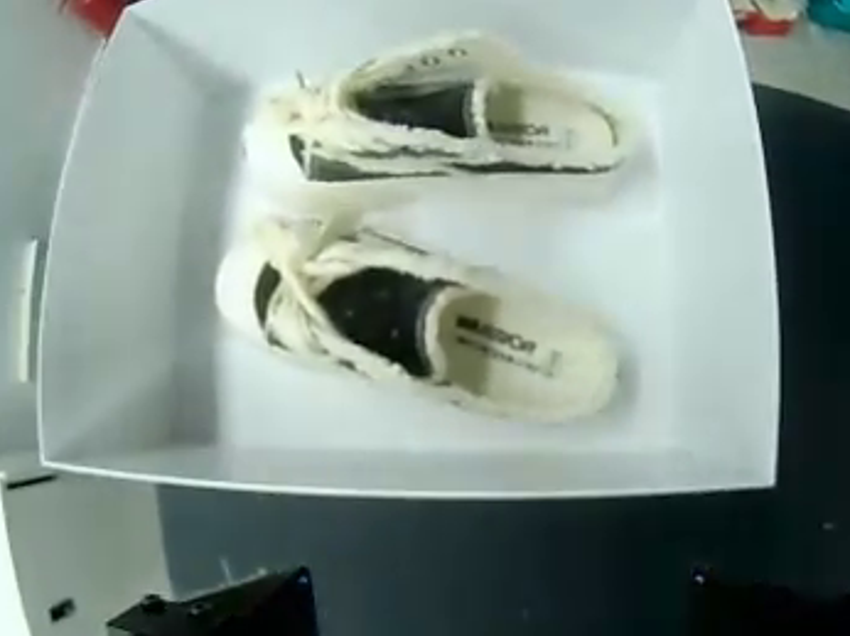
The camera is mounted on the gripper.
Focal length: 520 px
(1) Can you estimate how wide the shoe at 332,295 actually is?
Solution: 0.074 meters
